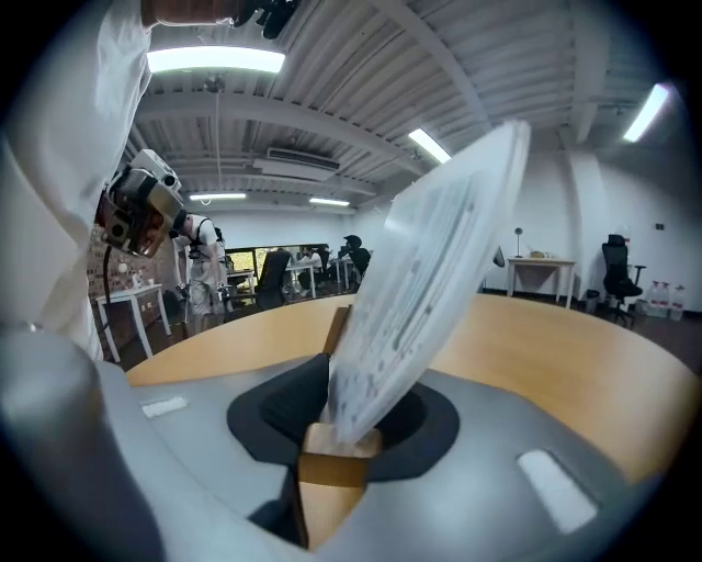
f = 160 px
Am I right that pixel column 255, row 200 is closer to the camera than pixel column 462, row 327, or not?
No.

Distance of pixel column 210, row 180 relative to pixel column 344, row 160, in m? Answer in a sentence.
My estimate is 3.5 m.

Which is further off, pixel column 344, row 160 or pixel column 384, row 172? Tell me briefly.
Pixel column 384, row 172, I'd say.

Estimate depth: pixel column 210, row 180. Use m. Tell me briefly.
Close to 3.1 m.

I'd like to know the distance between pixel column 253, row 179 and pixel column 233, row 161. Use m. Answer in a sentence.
The distance is about 1.4 m.

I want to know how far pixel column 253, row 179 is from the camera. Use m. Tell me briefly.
3.7 m from the camera.

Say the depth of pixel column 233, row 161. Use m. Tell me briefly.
2.4 m from the camera.

